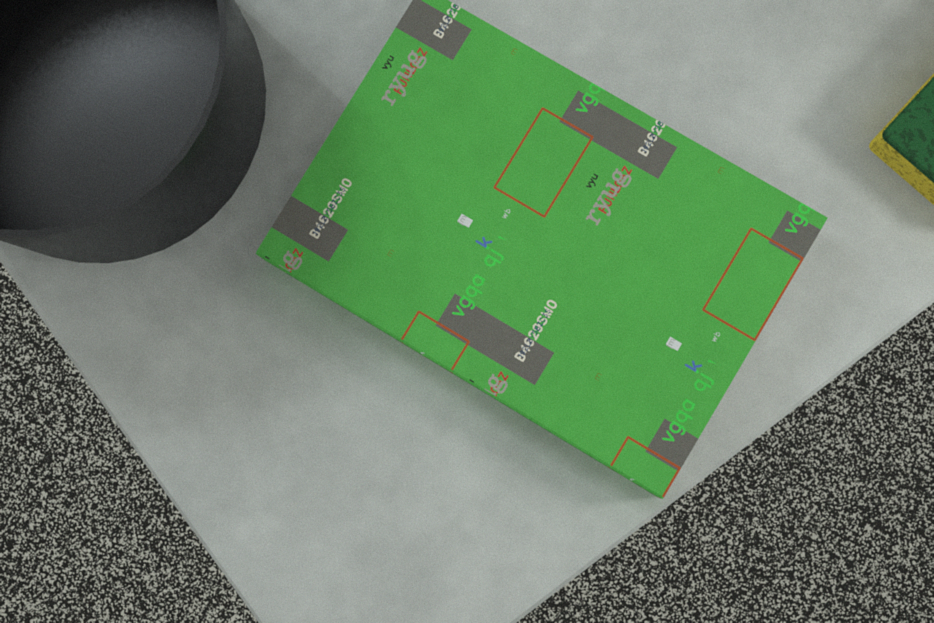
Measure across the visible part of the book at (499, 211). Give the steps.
Actual size ≈ 22.2 cm
Opposite edges: (340, 116), (744, 358)
Apparent size = √((744 - 340)² + (358 - 116)²) = 471 px
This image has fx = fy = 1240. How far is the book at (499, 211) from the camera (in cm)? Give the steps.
Depth = focal length × actual size / apparent size = 1240 × 22.2 / 471 = 58.4 cm
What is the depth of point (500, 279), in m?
0.582
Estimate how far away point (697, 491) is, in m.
1.320
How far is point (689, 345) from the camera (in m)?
0.575
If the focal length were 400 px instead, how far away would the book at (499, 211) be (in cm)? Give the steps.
Depth = focal length × actual size / apparent size = 400 × 22.2 / 471 = 18.9 cm
